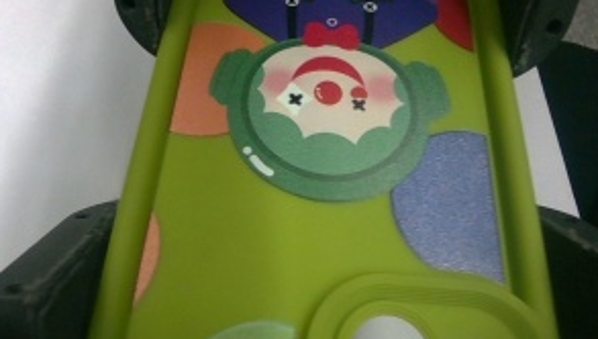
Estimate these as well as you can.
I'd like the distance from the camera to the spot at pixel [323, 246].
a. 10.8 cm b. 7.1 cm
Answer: b
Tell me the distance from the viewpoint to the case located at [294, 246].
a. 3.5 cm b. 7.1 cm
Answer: b
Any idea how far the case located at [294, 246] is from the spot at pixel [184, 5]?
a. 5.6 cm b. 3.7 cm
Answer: a
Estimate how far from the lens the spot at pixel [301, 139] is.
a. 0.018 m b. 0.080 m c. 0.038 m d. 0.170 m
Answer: b
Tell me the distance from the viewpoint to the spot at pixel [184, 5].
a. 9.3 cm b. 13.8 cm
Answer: a
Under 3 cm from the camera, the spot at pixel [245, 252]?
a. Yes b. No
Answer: b
